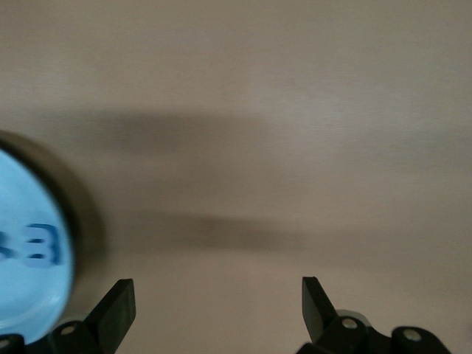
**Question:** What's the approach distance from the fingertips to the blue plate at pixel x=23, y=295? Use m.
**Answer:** 0.081 metres in the pointing direction.

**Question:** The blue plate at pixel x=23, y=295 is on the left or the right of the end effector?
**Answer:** Should be left.

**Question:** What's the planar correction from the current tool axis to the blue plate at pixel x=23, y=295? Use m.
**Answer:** You'd move 0.177 metres left and 0.053 metres down.

